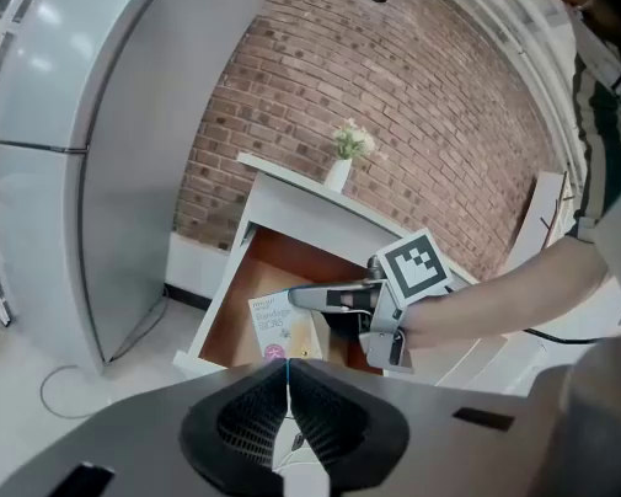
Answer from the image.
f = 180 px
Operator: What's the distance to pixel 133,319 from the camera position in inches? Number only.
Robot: 21.1
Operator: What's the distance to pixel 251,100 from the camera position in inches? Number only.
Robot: 26.7
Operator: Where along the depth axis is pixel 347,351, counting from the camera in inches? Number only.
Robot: 14.7
